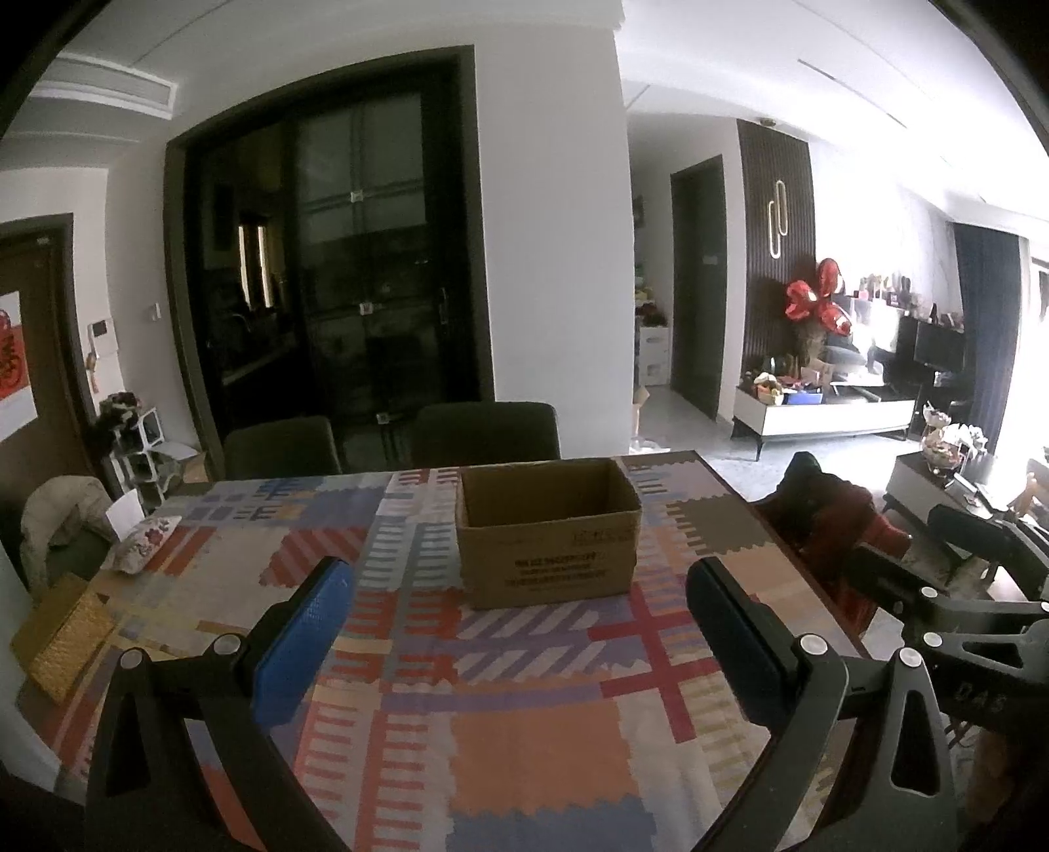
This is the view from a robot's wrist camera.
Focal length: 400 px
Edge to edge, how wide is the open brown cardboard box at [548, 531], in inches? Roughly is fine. 9 in
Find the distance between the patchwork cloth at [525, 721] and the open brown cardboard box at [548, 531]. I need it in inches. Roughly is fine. 9 in
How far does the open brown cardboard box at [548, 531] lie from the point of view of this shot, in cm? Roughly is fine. 47 cm
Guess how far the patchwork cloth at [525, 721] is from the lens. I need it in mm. 368 mm
